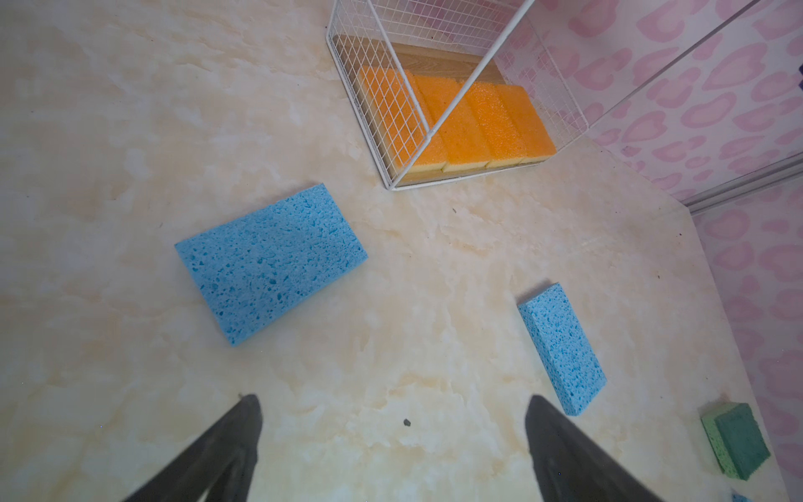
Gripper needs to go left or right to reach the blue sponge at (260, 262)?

left

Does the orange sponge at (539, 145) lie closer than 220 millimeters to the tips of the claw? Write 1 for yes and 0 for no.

0

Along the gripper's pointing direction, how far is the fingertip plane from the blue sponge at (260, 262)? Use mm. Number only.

123

